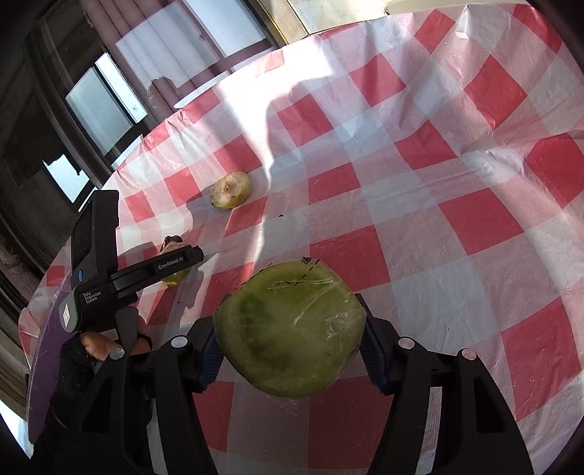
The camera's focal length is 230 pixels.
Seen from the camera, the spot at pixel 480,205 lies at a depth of 12.9 cm.
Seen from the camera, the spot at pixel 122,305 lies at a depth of 13.3 cm.
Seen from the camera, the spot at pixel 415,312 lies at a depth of 11.2 cm.
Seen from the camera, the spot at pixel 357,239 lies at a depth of 17.1 cm.
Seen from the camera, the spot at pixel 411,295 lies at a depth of 12.1 cm.
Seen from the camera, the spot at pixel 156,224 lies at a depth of 36.2 cm.
